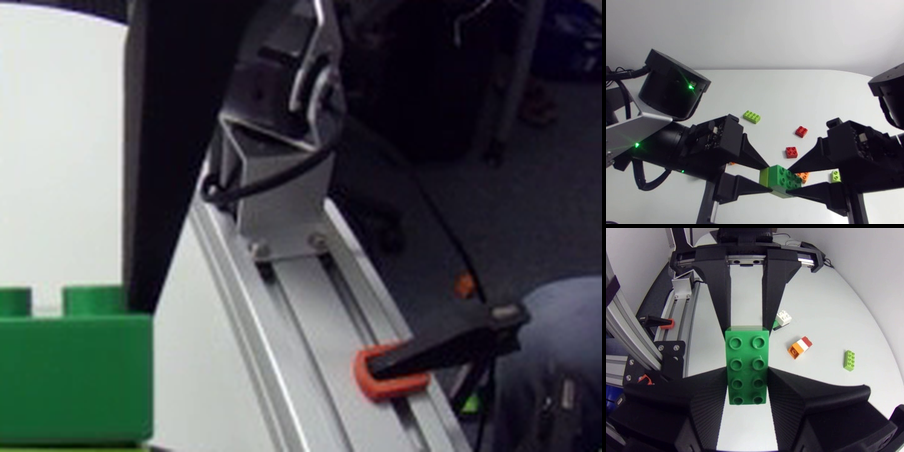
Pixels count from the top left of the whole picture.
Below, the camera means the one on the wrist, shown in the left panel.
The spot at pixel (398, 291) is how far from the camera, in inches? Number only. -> 58.5
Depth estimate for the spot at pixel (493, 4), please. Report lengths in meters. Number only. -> 1.609
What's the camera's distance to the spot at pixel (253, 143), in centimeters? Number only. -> 38.2
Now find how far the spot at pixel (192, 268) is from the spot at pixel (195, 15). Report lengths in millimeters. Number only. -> 326
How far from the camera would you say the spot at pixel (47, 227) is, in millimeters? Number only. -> 438
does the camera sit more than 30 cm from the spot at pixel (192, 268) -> Yes.
